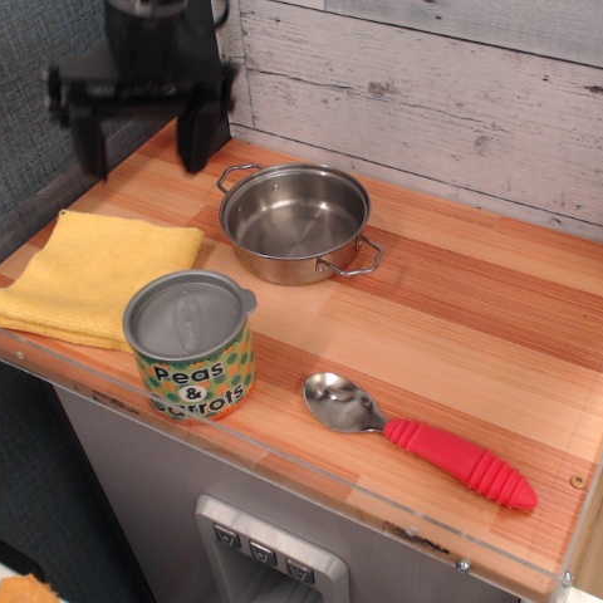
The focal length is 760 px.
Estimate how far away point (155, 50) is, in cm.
38.7
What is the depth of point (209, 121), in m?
0.428
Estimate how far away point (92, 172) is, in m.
0.427
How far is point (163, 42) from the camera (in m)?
0.385
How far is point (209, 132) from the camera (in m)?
0.434
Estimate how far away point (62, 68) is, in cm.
39.1
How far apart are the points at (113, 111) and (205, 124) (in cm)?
4.9
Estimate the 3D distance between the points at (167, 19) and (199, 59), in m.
0.055
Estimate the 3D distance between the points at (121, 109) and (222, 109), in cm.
5.7
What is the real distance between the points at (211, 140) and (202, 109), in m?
0.022
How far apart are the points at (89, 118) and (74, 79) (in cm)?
2.1
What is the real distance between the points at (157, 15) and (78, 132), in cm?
8.0
